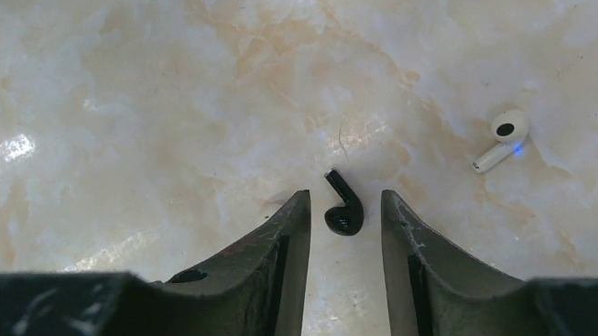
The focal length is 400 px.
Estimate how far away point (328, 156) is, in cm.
19.1
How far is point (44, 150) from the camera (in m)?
0.214
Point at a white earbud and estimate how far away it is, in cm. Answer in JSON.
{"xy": [509, 141], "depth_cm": 17.0}
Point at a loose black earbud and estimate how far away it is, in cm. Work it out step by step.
Pixel: (342, 216)
Edge pixels: (344, 178), (344, 235)
Apparent span = 235 - 178 = 57 px
Physical span ~ 2.7 cm
Depth = focal length * physical span / apparent span = 400 * 2.7 / 57 = 18.9 cm
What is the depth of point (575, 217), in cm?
17.6
